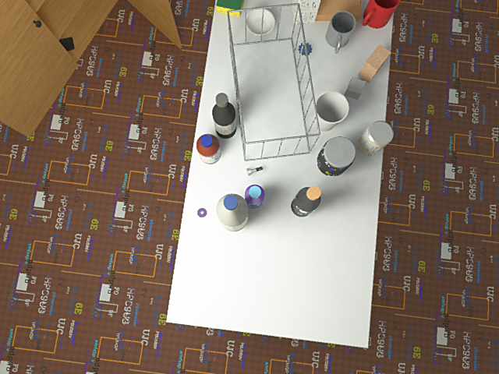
In this picture, how far from the camera is the jar at pixel (336,156), in meters? Just the number.
=> 1.15
I'd like to know which is nearer the camera: the point at (352,96) or the bottle at pixel (232,212).
=> bottle at pixel (232,212)
For the point at (380,213) and the point at (226,231), whose distance to the camera is larger?
=> point at (380,213)
